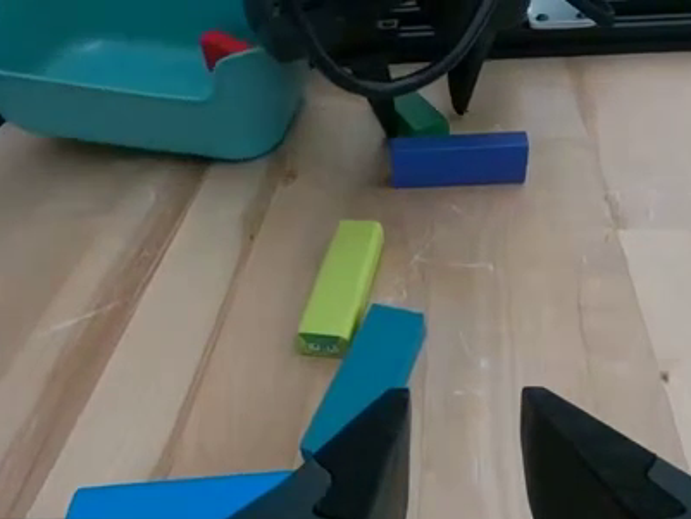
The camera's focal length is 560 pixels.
From this camera angle, which side of the blue brick at [464, 157] should you avoid searching to find the yellow-green bar: left or right? right
If the photo were rotated 180 degrees, which side of the yellow-green bar would the blue brick at [464, 157] be on, right or left? left
If the gripper ignored the item closer to the image's top edge, which of the yellow-green bar or the blue brick at [464, 157] would it pick? the yellow-green bar
If the image is read out row by row starting from the top, is the blue brick at [464, 157] reached before the yellow-green bar? yes
